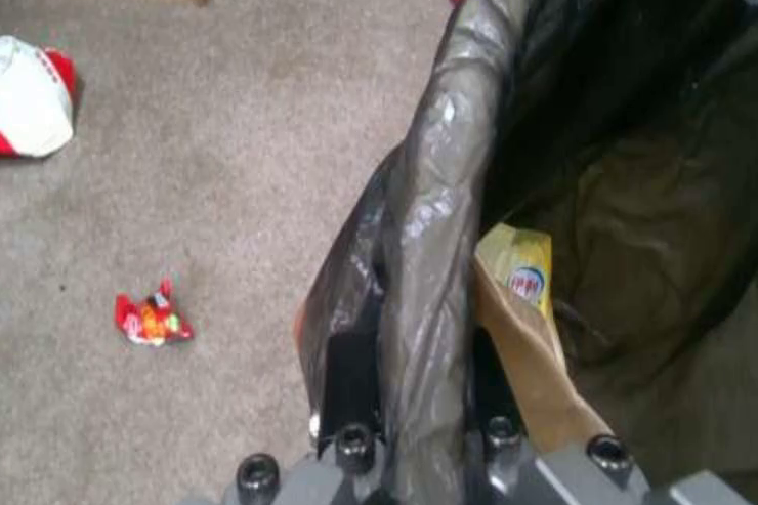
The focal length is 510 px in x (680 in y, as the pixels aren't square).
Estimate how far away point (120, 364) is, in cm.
42.6
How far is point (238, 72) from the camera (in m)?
0.624
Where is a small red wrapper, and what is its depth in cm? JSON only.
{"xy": [150, 323], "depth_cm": 43.5}
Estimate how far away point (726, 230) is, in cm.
20.4
